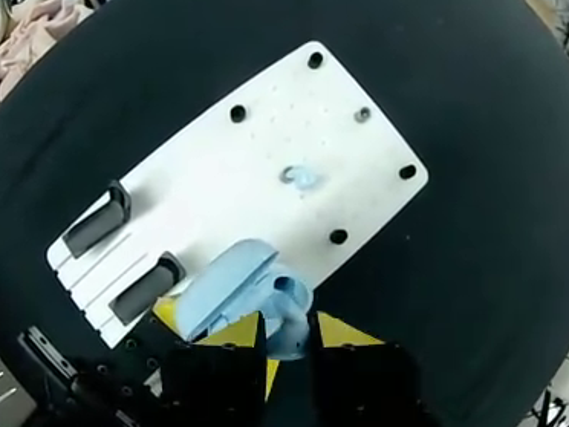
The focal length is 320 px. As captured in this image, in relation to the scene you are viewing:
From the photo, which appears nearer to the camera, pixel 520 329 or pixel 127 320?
pixel 127 320

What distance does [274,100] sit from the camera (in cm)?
24.6

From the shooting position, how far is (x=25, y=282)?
0.718 feet

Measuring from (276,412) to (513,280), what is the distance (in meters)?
0.275

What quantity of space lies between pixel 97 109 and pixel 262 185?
160 mm

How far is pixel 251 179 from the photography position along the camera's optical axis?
0.241 m

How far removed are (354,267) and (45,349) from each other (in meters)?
0.224

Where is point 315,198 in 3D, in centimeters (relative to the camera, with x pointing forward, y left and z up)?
(24.6, -2.4, 1.2)

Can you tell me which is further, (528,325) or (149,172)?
(528,325)

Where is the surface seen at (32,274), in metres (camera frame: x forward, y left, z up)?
(0.220, 0.224, -0.059)

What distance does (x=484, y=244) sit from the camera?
10.88 inches

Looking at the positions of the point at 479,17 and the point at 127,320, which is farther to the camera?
the point at 479,17

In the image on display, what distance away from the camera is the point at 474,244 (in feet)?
0.901

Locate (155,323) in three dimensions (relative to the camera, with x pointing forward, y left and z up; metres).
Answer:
(0.119, 0.052, -0.045)

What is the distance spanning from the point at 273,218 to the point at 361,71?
0.155 meters

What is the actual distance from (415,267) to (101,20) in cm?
37.7

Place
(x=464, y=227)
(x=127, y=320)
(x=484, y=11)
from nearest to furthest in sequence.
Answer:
(x=127, y=320) → (x=464, y=227) → (x=484, y=11)

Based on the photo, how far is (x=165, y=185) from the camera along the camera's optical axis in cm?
23.3

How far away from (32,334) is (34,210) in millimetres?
163

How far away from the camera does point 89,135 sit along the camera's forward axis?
233 millimetres

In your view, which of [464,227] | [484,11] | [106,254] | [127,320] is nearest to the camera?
[127,320]

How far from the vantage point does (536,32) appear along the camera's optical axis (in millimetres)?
310

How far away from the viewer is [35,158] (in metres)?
0.225
